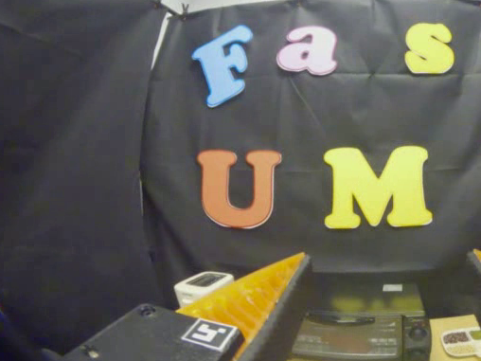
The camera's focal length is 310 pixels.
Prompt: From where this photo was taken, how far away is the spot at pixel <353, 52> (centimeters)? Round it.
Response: about 98 centimetres

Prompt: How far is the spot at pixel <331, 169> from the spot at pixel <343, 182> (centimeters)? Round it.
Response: about 7 centimetres

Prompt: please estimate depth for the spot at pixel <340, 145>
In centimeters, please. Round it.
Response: about 97 centimetres

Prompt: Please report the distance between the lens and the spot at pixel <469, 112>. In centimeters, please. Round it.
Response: about 78 centimetres

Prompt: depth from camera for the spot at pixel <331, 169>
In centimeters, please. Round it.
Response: about 98 centimetres

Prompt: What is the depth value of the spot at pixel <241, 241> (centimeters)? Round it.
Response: about 106 centimetres

